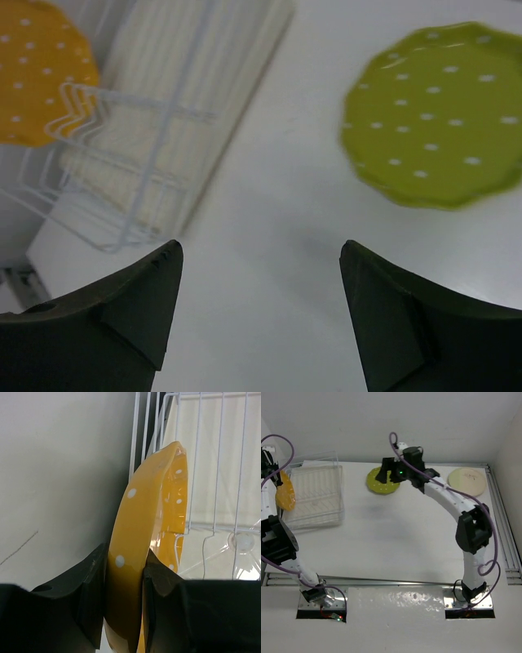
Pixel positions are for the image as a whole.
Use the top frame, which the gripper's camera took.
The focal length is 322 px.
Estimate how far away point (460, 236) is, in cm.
30.5
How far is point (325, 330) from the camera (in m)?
0.345
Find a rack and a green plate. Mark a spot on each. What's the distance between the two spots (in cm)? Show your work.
Rack: at (163, 106), depth: about 49.3 cm
Green plate: at (432, 114), depth: about 32.9 cm
Offset in the image plane: about 33.4 cm
Depth offset = 49.3 - 32.9 = 16.4 cm
Distance = sqrt(offset in the image plane^2 + depth offset^2) = sqrt(33.4^2 + 16.4^2) = 37.2 cm
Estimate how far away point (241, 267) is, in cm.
40.5
